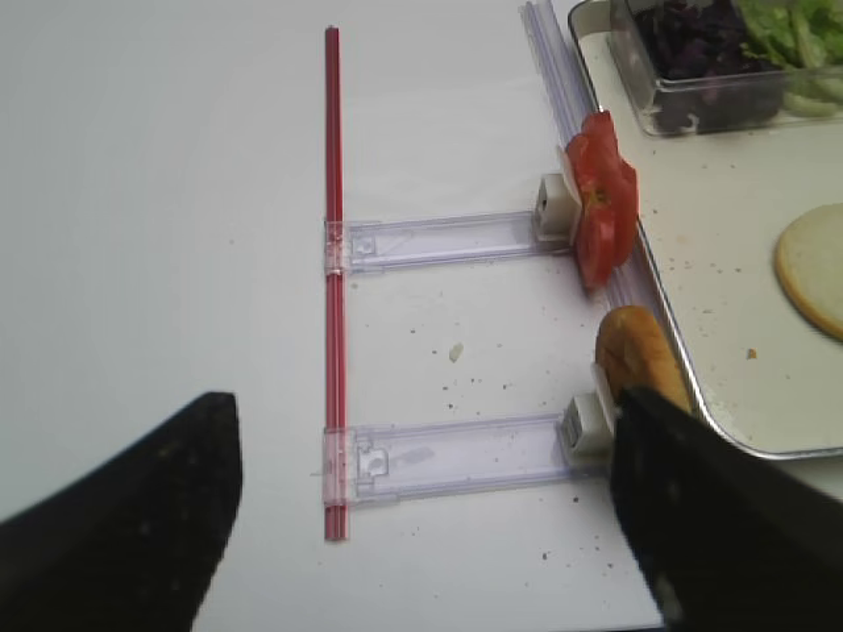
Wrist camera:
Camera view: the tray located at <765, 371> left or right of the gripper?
Right.
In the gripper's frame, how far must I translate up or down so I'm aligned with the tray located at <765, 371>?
Down: 10.1 centimeters.
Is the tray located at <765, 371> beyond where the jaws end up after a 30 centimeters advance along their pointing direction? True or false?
False.
